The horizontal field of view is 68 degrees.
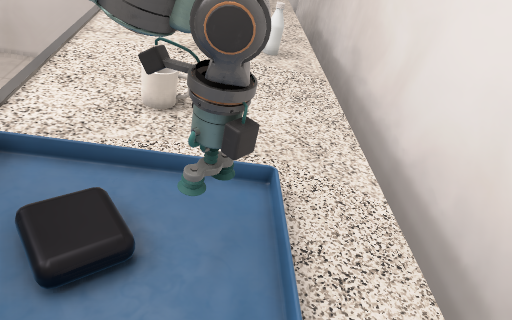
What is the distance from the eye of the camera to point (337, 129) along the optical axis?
1.030 m

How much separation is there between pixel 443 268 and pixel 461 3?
0.640 meters

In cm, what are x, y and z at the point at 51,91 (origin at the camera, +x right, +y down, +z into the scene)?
(-48.4, -16.2, 90.3)

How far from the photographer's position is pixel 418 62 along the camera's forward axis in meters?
1.094

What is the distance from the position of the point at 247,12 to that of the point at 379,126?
3.475 feet

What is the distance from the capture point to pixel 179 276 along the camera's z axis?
1.797 feet

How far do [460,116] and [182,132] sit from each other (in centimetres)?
64.4

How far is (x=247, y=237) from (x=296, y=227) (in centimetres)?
10.4

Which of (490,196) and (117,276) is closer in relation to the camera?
(117,276)

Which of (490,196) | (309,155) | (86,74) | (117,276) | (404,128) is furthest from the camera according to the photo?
(404,128)

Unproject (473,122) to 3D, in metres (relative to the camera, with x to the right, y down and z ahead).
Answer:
(0.479, -0.083, 0.842)

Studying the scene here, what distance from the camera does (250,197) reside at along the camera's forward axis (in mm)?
718

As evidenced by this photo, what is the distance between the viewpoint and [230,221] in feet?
2.155

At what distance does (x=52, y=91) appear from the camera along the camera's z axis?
904mm

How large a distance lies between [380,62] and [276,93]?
1.461ft

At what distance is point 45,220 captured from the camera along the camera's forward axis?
51.9 centimetres

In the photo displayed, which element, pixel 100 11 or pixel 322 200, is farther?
pixel 100 11

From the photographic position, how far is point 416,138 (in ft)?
3.459

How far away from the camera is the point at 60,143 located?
68.5cm

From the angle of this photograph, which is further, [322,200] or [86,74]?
[86,74]

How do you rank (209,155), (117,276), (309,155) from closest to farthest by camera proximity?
1. (209,155)
2. (117,276)
3. (309,155)

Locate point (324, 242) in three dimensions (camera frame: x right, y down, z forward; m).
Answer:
(0.121, 0.146, 0.674)

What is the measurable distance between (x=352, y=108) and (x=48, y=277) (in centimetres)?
129.0
